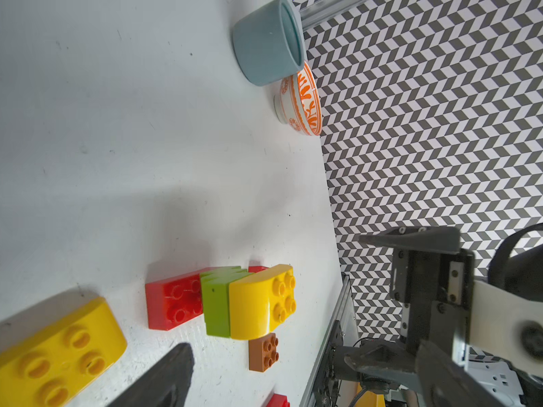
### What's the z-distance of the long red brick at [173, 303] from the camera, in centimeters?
about 17.1 centimeters

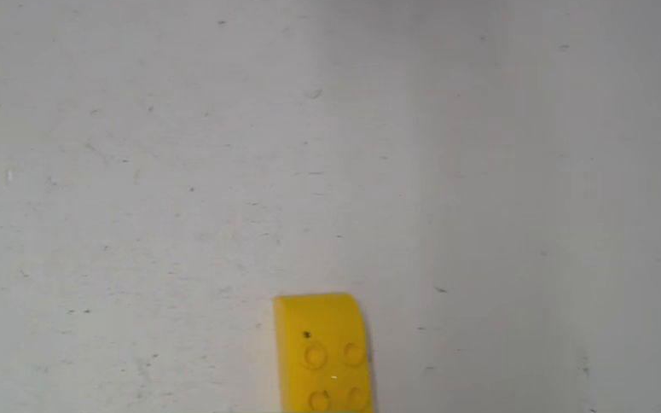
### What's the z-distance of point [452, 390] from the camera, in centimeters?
about 26.9 centimeters

